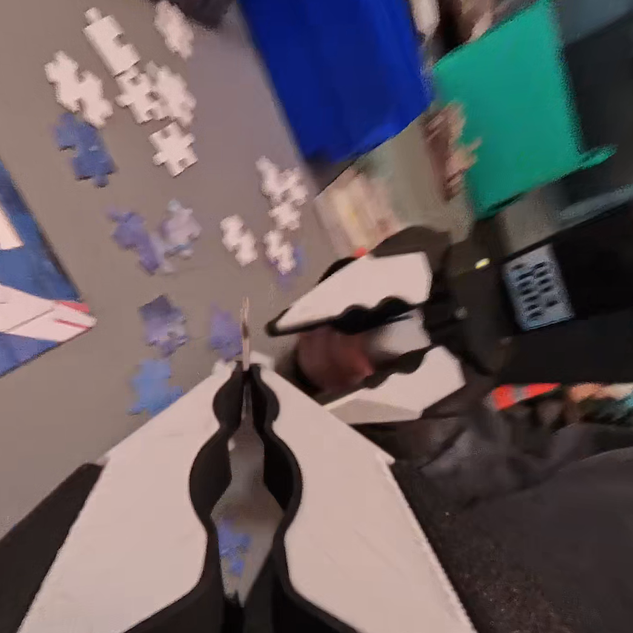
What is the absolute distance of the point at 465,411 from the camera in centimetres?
25.3

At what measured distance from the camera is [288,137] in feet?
1.74

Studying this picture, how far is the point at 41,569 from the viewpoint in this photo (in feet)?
0.20

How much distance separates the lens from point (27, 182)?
23.7cm

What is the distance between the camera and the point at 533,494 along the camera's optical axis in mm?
370

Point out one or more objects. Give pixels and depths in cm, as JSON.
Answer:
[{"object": "blue bin", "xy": [328, 41], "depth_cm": 49.3}]

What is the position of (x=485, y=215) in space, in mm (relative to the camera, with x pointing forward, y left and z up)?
(1542, -462, 255)

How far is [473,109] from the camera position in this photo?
144.2 cm

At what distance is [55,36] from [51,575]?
310 mm

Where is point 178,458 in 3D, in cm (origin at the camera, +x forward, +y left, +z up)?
(8.9, 2.7, -2.8)

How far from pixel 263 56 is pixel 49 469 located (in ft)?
1.49

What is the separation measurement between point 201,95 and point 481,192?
4.063 ft

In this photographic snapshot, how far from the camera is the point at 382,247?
243 mm

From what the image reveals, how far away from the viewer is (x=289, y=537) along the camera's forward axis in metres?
0.07
